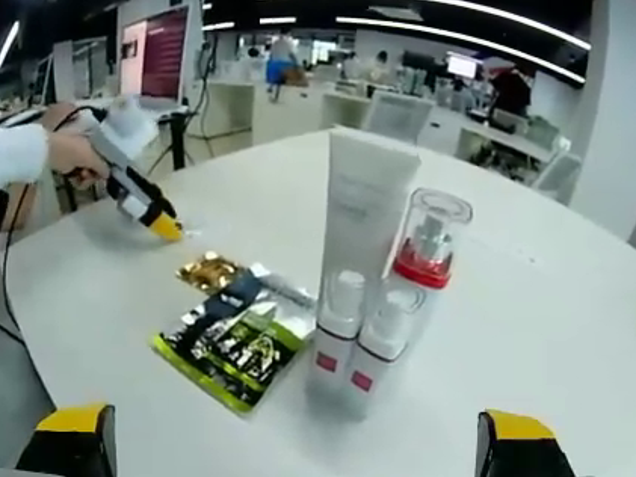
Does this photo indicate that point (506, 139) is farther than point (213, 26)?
No

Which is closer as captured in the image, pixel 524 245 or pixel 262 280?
pixel 262 280

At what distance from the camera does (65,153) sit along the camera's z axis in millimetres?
274

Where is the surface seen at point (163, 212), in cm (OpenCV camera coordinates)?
(-20.1, -3.8, 38.7)

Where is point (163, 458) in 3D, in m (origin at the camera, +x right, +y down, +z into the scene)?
(-0.108, 0.156, 0.169)

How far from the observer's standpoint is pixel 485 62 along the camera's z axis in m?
4.025

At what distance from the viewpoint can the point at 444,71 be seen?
4307mm

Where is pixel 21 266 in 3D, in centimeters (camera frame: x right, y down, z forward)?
(-43.0, 3.0, 31.8)

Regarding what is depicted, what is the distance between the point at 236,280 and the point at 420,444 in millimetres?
254

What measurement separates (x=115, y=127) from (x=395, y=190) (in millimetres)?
311

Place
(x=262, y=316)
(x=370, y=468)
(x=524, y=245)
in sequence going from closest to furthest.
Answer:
(x=370, y=468)
(x=262, y=316)
(x=524, y=245)

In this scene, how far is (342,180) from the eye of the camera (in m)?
0.205

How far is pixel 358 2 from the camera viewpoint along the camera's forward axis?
4305 mm

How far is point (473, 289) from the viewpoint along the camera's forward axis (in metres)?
0.392

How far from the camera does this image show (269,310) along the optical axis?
31.3 centimetres

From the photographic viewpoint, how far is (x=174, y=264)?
36.4 cm

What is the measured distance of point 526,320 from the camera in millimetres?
346

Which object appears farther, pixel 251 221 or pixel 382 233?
pixel 251 221

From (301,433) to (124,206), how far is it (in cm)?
31.9

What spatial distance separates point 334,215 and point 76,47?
206.67 inches

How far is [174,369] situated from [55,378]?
124 millimetres

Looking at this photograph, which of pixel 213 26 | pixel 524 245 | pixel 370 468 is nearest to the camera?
pixel 370 468

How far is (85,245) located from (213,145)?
10.527 feet
